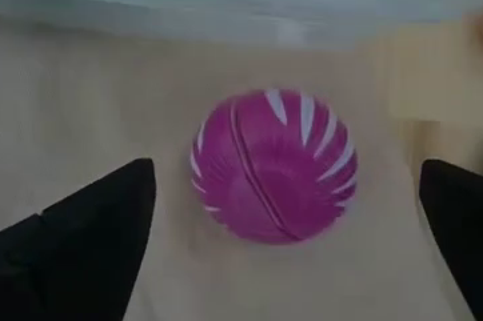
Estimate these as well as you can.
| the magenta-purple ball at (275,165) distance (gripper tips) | 0.025 meters. |
